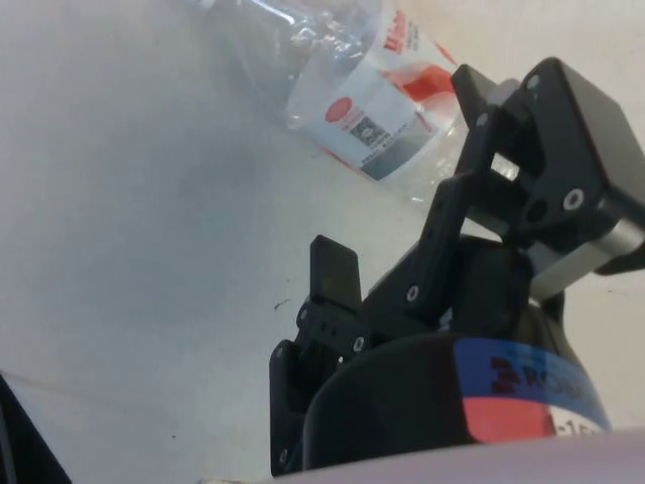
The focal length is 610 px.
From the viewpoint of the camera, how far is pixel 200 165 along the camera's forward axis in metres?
0.347

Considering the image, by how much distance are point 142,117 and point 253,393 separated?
0.882 feet

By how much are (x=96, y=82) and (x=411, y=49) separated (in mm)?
162

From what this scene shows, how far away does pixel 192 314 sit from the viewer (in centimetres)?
44.0

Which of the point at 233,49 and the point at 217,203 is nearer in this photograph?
the point at 233,49

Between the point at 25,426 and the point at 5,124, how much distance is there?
323mm

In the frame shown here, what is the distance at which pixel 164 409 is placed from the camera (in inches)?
20.91

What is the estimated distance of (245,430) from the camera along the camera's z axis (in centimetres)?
55.3

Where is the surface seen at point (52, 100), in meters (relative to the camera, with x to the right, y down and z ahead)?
(-0.140, -0.079, 0.318)

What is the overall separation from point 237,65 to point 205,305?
0.614 ft

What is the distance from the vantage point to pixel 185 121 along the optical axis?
32.7 centimetres

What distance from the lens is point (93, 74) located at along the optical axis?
308 millimetres

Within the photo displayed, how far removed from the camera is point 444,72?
259 millimetres

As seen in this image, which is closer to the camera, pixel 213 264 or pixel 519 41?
pixel 519 41

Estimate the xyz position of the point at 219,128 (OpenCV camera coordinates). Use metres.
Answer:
(-0.057, -0.067, 0.330)

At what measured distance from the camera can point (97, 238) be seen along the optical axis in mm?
388

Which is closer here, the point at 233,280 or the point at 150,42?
the point at 150,42

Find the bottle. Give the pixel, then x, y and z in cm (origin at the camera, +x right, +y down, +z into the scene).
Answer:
(367, 105), at (1.7, -6.0, 24.9)
